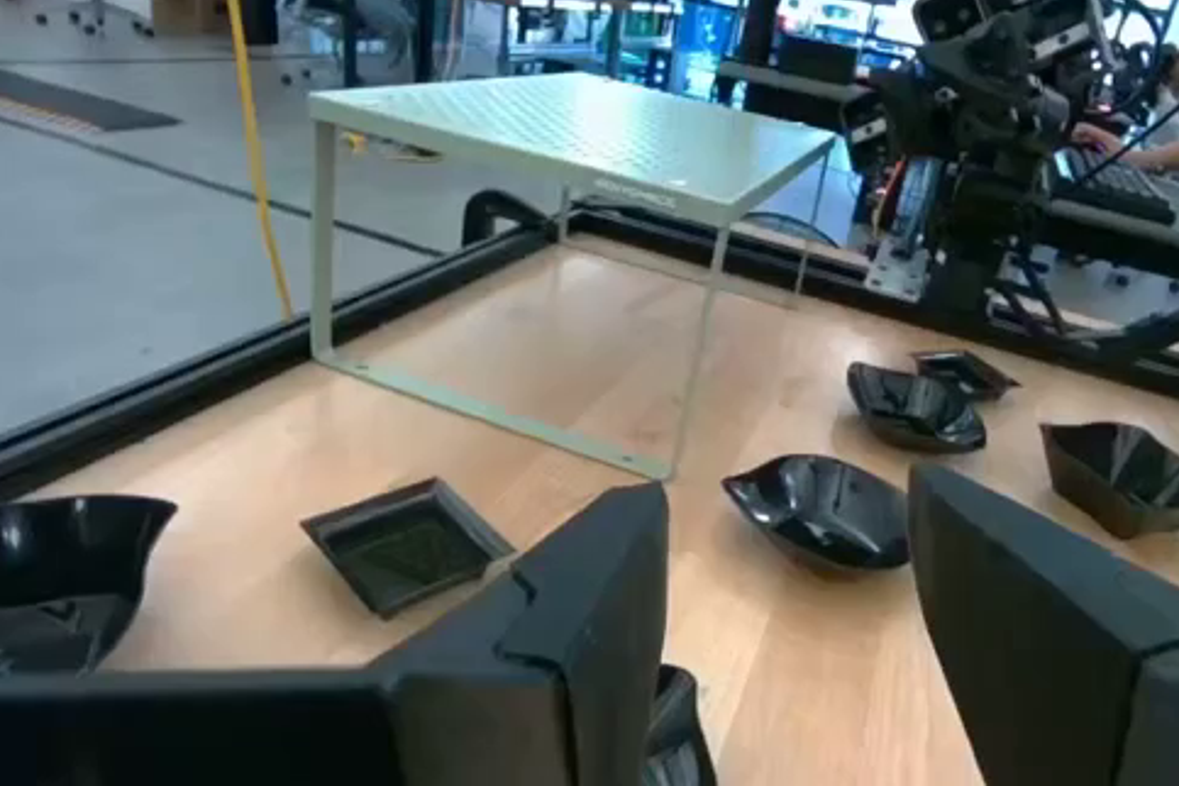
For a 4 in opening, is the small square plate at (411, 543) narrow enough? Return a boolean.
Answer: true
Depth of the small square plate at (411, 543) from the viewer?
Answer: 12.8 in
